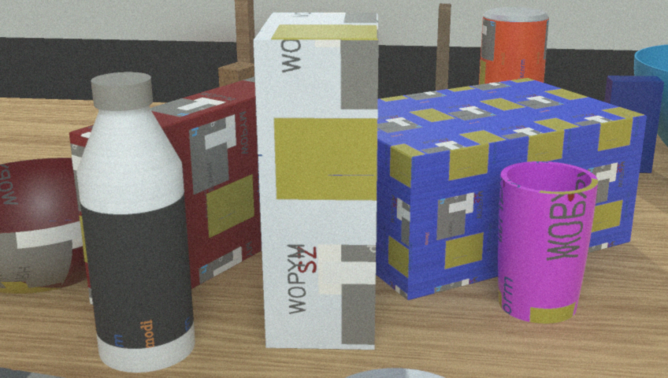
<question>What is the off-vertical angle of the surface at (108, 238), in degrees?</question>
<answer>0 degrees</answer>
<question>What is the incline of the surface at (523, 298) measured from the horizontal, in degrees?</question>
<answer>86 degrees</answer>
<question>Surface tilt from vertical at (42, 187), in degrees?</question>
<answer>18 degrees</answer>
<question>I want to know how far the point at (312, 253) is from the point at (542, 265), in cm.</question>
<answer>13.8 cm</answer>
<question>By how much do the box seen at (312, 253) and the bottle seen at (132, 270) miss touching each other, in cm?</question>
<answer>4.2 cm</answer>
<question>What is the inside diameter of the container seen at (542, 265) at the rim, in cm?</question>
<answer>4.9 cm</answer>
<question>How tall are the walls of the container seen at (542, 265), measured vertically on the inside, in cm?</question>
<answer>8.1 cm</answer>
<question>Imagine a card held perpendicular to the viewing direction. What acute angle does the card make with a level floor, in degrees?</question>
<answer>69 degrees</answer>
